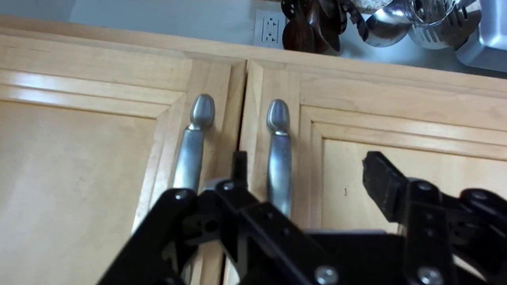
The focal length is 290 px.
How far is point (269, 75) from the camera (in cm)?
21.1
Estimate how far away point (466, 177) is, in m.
0.209
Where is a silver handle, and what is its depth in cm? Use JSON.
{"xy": [279, 120], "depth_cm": 19.5}
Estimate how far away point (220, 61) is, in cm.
21.3
